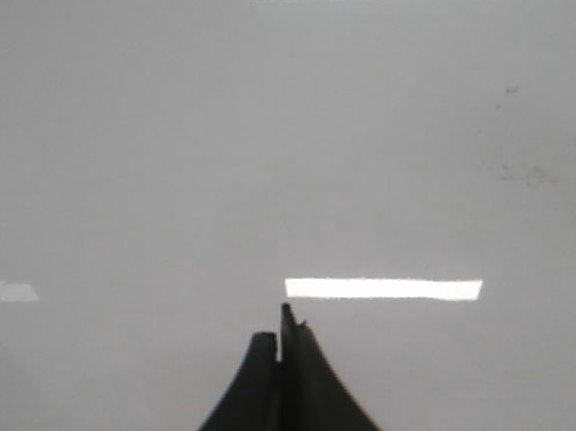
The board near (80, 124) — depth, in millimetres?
416 mm
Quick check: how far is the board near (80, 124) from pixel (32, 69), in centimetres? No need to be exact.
6 cm
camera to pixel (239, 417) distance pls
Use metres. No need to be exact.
0.08 m
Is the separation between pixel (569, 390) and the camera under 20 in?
yep
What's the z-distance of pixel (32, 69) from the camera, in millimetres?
425 mm
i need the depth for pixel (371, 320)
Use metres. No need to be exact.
0.37 m
